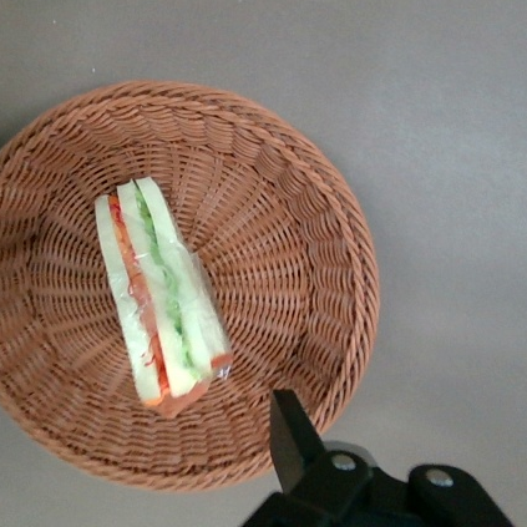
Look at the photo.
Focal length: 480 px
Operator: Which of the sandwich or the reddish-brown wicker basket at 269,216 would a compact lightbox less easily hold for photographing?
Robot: the reddish-brown wicker basket
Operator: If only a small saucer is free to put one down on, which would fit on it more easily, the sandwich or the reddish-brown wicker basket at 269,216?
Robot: the sandwich
